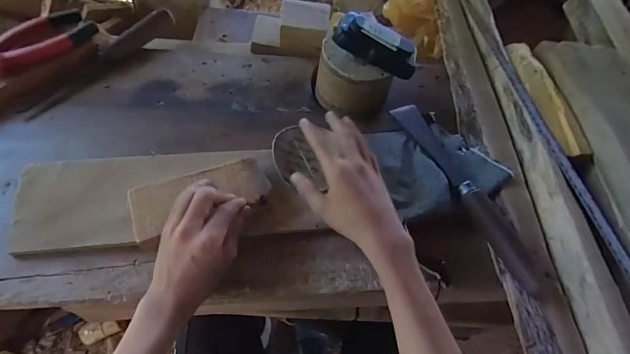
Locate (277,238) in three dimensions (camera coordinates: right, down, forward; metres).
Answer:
(-0.041, 0.065, 0.370)

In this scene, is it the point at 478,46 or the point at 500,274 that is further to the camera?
the point at 478,46

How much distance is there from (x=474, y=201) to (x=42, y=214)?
462mm

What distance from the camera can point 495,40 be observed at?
21.47 inches

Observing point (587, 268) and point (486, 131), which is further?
point (486, 131)

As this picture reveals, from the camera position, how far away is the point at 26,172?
0.37 m

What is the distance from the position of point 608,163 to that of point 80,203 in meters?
0.61

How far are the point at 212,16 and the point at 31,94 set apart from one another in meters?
0.38

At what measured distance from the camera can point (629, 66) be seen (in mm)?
519

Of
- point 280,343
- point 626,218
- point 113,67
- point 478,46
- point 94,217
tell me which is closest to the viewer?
point 94,217

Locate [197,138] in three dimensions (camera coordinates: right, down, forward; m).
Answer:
(-0.150, -0.049, 0.439)

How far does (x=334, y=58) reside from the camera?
1.428 ft

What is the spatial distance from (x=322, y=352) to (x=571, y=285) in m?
0.74

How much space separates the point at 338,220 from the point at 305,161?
0.11 metres

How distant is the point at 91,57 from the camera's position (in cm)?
45.9

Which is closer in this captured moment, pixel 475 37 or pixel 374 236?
pixel 374 236

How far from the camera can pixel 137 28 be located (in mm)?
482

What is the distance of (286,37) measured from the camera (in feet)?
1.67

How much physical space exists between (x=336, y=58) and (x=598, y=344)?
1.319ft

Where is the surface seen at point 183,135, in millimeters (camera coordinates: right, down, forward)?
(-167, -53, 439)

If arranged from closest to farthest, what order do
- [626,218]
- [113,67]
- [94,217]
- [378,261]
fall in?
[378,261], [94,217], [626,218], [113,67]

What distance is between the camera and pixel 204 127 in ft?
1.48

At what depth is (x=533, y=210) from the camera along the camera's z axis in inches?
16.52
